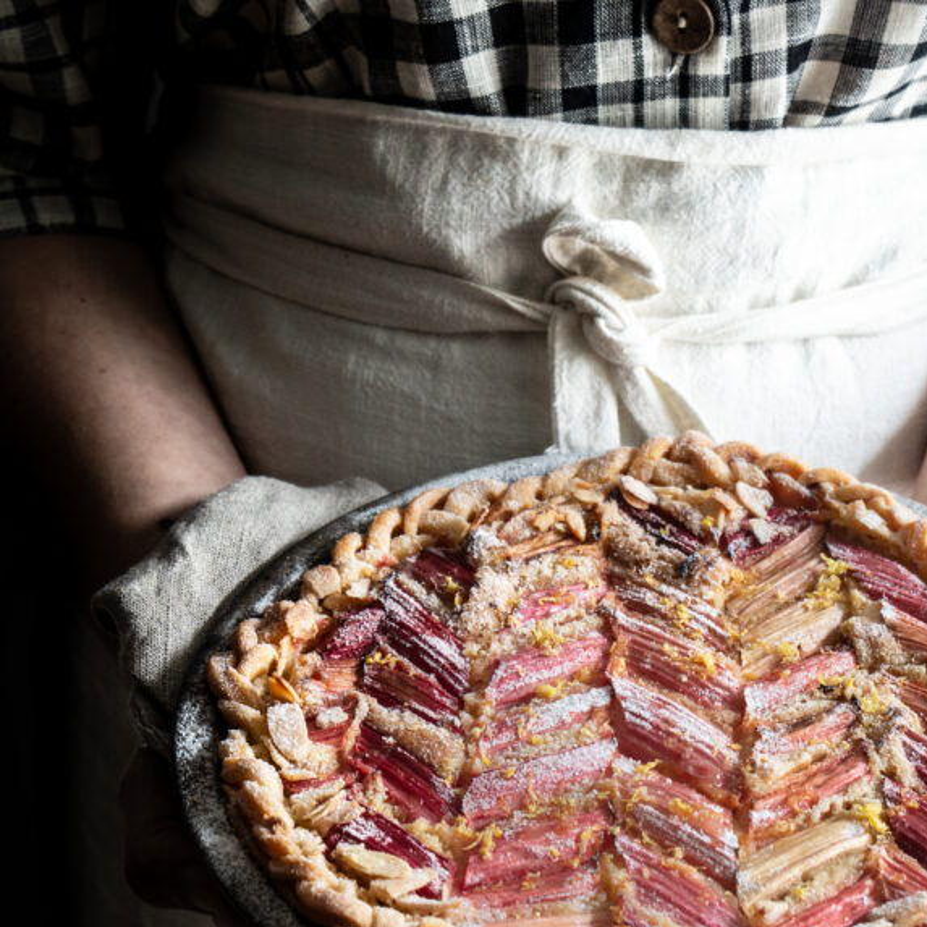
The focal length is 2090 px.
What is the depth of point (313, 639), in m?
0.718
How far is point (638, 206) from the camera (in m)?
0.745
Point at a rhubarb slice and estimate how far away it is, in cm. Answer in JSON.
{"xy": [536, 782], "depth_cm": 67.6}
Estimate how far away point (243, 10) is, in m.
0.749
